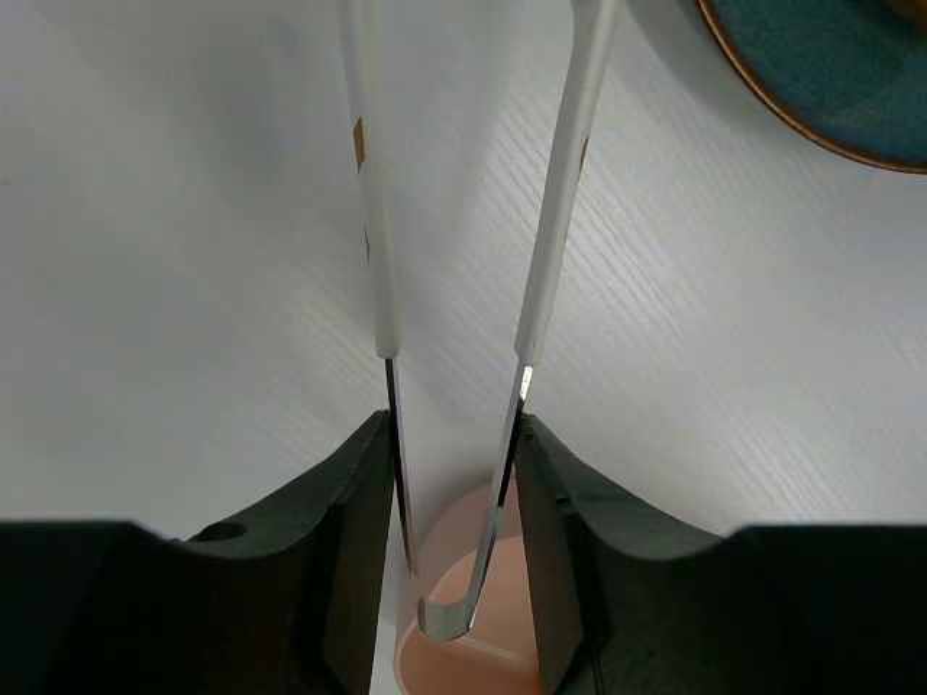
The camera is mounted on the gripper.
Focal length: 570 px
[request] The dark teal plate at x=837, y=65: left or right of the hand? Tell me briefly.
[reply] Right, as far as I can tell.
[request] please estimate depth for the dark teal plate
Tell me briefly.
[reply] Close to 17.1 cm.
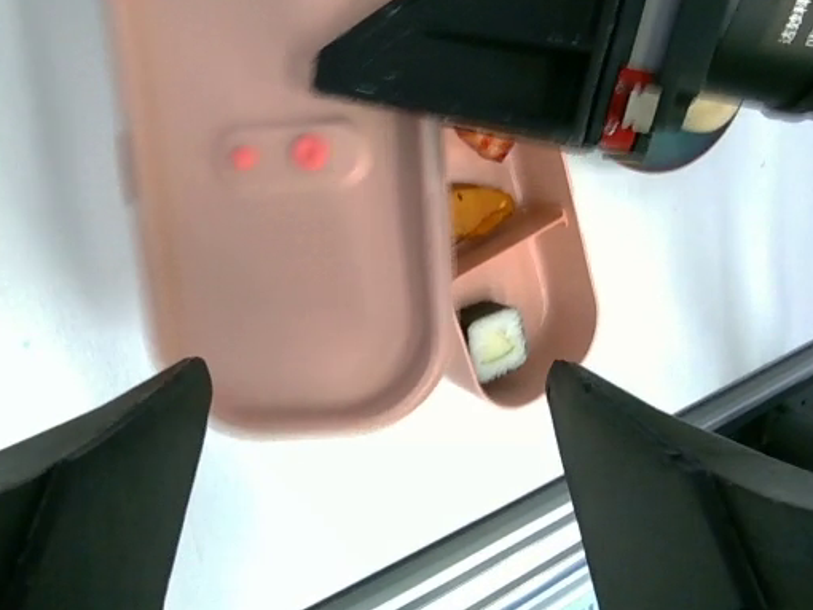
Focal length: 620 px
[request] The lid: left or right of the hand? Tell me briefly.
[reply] Left, as far as I can tell.
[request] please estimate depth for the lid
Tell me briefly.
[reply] Close to 19.9 cm.
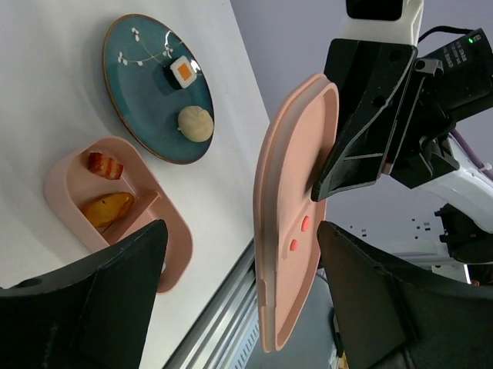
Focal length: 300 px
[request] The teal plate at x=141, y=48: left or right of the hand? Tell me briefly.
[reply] Left, as far as I can tell.
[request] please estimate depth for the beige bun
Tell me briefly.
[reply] Close to 45.6 cm.
